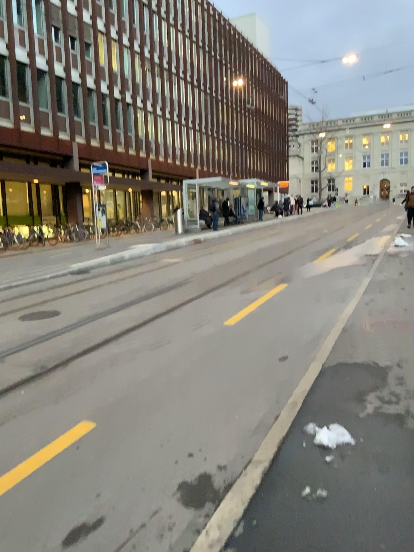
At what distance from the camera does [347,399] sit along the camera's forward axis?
3.51 m

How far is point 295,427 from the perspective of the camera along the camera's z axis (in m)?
3.18

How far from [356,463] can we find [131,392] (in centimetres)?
217

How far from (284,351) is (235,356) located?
521 millimetres

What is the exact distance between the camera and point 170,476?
281 cm

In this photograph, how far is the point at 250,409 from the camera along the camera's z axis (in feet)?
12.0

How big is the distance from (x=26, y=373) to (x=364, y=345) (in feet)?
11.4

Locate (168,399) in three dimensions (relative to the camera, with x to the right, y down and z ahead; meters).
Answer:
(-0.33, 1.12, 3.98)

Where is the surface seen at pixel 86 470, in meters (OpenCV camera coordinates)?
(-0.77, 1.29, 2.95)

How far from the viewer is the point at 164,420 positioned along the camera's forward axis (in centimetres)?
359

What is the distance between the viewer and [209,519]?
7.74 feet

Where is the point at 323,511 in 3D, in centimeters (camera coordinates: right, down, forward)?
(57, 117, 223)

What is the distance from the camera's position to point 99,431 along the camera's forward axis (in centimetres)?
349

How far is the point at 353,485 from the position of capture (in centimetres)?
244

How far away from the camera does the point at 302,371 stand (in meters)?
4.29

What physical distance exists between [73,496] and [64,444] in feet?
2.04
